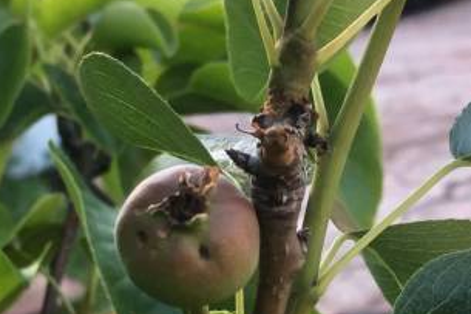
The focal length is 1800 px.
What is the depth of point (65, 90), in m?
0.616
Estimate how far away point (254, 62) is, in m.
0.431
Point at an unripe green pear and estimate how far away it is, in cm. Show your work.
Location: (189, 237)
Edges: (130, 194), (247, 280)
Size in pixels = √((247 − 130)² + (280 − 194)²) = 145 px
Actual size ≈ 2.6 cm
Depth = focal length × actual size / size in pixels = 1800 × 2.6 / 145 = 32.3 cm
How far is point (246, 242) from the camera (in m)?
0.324
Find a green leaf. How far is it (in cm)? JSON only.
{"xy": [118, 285], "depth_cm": 46.5}
